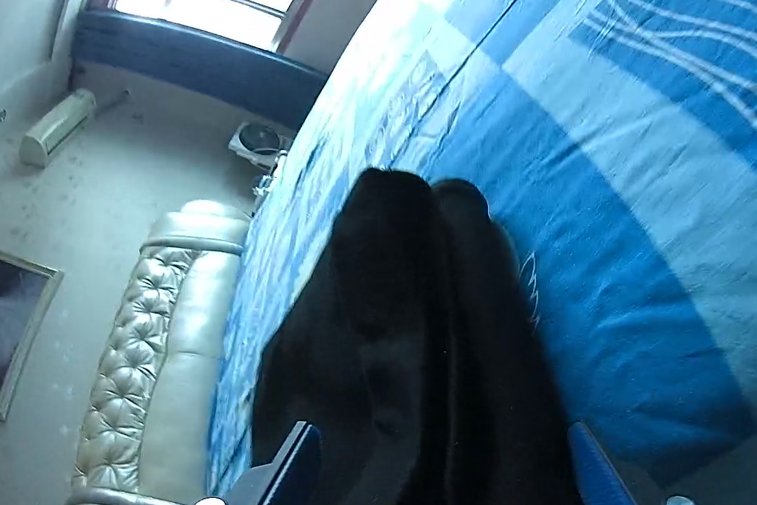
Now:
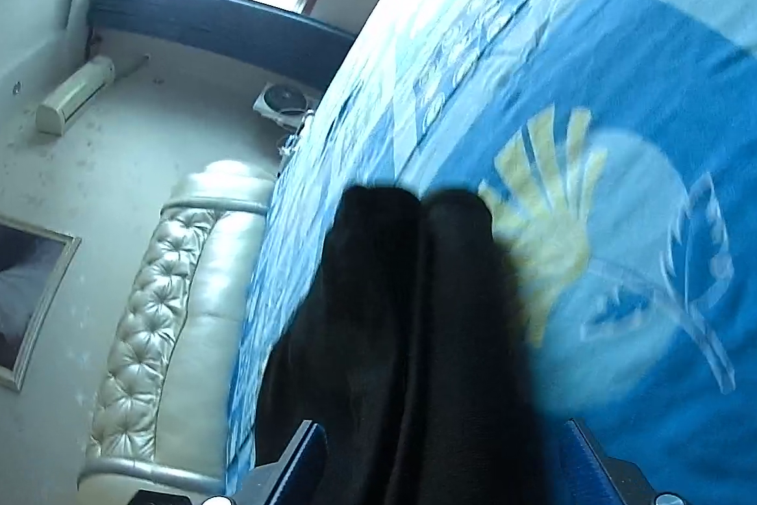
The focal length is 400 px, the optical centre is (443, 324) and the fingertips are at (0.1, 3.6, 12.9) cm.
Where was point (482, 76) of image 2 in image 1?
[411, 153]
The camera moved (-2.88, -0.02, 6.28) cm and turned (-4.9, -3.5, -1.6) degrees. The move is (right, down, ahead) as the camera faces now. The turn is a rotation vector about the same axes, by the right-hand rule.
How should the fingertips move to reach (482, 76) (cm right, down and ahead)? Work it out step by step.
Same point in image 1: (411, 153)
Lens distortion: too large to triangulate
Depth by eye: about 22.0 cm
Right of the camera: about 2.5 cm
Down from the camera: about -15.9 cm
Offset = (right, down, depth) - fingertips = (2.5, -15.9, 22.0) - (0.1, 3.6, 12.9) = (2.4, -19.5, 9.1) cm
If I closed now, would that point be between the fingertips? no
